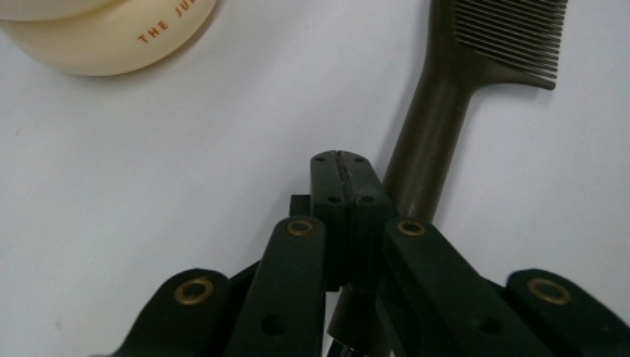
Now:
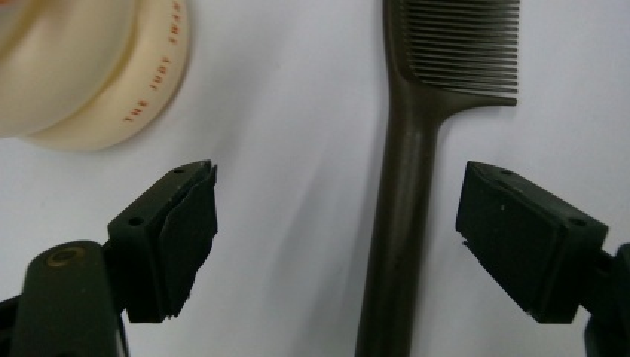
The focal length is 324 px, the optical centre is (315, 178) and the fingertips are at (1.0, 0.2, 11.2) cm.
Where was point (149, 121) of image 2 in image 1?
[163, 57]
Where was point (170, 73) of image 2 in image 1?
[198, 6]
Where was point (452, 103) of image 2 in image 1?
[491, 71]
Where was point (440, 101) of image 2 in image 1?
[479, 65]
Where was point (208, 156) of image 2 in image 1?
[221, 102]
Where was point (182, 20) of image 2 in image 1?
out of view
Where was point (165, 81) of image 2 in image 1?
[192, 11]
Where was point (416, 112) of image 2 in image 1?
[454, 67]
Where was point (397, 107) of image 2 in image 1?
[434, 60]
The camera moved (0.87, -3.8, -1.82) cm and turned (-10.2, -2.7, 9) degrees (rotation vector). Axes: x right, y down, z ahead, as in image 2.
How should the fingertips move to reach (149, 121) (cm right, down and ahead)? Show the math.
In image 1: (163, 57)
Lens distortion: small
Without the rotation = (163, 57) rotated by (10.2, 2.7, -9) degrees = (147, 17)
Shift in y = 17 - 121 = -104 px
Pixels from centre = 17 - 178 = -161 px
Depth = (focal length · move down - pixels from centre · move ahead) / shift = (324 · (-3.8) - (-161) · (-1.82)) / (-104) = (-1231.2 - 293.02) / (-104) = -1524.22 / (-104) = 14.7 cm
Right of the camera = (x - centre x) · depth / focal length = (149 - 315) · 14.7 / 324 = -7.5 cm
Down from the camera = (y - centre y) · depth / focal length = (121 - 178) · 14.7 / 324 = -2.6 cm
From the fingertips = (right, down, depth) - fingertips = (-7.5, -2.6, 14.7) - (1.0, 0.2, 11.2) = (-8.5, -2.8, 3.5) cm
If I closed now, would that point be between the fingertips? no
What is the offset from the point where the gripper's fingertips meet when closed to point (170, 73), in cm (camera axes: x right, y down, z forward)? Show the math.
In image 1: (198, 6)
Lens distortion: small
Without the rotation = (198, 6) rotated by (10.2, 2.7, -9) degrees = (170, -49)
Shift in y = -49 - 73 = -122 px
Pixels from centre = -49 - 178 = -227 px
Depth = (focal length · move down - pixels from centre · move ahead) / shift = (324 · (-3.8) - (-227) · (-1.82)) / (-122) = (-1231.2 - 413.14) / (-122) = -1644.34 / (-122) = 13.5 cm
Right of the camera = (x - centre x) · depth / focal length = (170 - 315) · 13.5 / 324 = -6.0 cm
Down from the camera = (y - centre y) · depth / focal length = (73 - 178) · 13.5 / 324 = -4.4 cm
From the fingertips = (right, down, depth) - fingertips = (-6.0, -4.4, 13.5) - (1.0, 0.2, 11.2) = (-7.0, -4.6, 2.3) cm
If I closed now, would that point be between the fingertips? no
